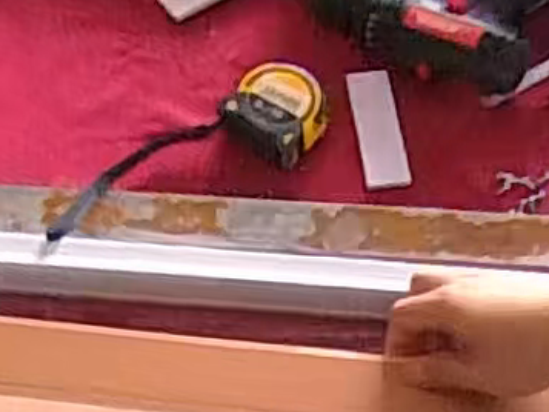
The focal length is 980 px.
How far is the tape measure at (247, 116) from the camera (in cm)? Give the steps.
Edge pixels: (49, 248), (311, 73)
Actual size ≈ 22.8 cm
Size in pixels = √((311 - 49)² + (248 - 73)²) = 315 px
Depth = focal length · actual size / size in pixels = 980 · 22.8 / 315 = 70.9 cm
